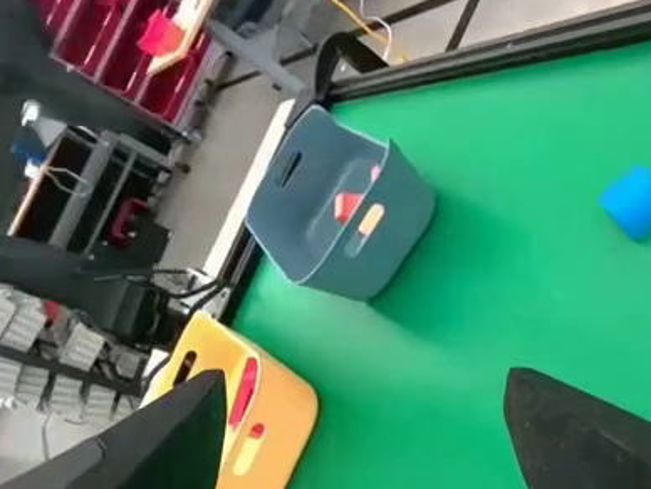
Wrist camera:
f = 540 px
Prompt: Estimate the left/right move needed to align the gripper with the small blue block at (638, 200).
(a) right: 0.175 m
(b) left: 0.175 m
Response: (a)

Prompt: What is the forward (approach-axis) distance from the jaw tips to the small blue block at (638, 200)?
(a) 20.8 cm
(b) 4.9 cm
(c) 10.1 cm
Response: (a)

